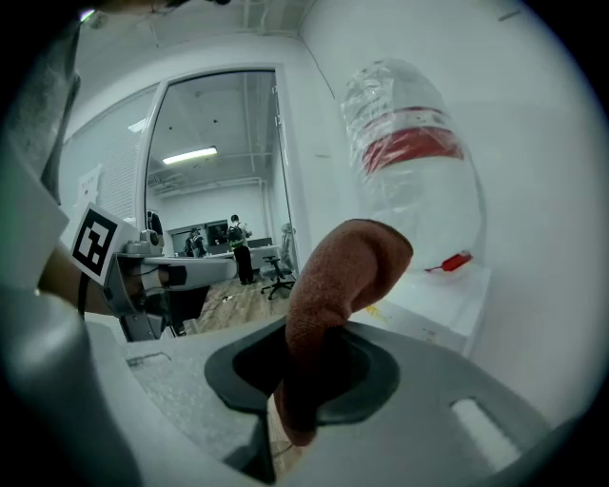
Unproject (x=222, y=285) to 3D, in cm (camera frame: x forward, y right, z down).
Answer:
(318.3, -200.2, 99.2)

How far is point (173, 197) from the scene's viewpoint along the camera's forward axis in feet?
11.57

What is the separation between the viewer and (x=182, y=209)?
365.6cm

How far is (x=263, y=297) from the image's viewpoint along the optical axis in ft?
7.67

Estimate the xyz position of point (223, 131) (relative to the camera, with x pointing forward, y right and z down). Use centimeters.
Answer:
(243.4, -178.5, -252.4)

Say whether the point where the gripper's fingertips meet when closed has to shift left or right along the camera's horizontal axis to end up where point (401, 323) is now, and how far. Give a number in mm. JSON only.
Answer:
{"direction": "right", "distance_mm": 153}

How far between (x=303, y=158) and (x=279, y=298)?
203.8 centimetres

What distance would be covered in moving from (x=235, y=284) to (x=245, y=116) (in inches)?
145.24

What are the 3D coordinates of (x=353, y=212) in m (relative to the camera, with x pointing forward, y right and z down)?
(0.690, 0.250, -0.166)

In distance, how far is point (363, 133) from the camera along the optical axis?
227 mm

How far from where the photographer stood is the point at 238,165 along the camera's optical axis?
3.59 m

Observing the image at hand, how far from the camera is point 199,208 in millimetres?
3785

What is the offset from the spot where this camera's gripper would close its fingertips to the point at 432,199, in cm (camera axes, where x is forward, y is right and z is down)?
(5.9, 19.8, -12.2)

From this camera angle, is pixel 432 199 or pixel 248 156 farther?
pixel 248 156

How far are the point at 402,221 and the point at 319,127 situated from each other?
2.926 feet

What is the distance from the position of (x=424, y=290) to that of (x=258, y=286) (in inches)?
120.78

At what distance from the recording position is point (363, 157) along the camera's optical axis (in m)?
0.25

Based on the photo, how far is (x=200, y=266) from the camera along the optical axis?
123mm

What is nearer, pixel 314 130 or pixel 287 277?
pixel 314 130

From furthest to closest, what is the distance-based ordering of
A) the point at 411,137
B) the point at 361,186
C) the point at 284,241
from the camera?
the point at 284,241, the point at 361,186, the point at 411,137

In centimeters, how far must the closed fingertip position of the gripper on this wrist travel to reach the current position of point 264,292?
266.5

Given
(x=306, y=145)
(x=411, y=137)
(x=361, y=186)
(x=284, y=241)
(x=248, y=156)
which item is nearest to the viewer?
(x=411, y=137)

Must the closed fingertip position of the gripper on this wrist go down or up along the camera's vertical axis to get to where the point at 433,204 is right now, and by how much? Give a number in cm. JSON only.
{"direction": "up", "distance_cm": 11.4}

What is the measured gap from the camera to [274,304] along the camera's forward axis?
2025 millimetres

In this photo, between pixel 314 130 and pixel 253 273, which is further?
pixel 253 273

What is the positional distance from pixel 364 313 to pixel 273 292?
7.349 ft

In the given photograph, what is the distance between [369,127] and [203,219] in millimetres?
4887
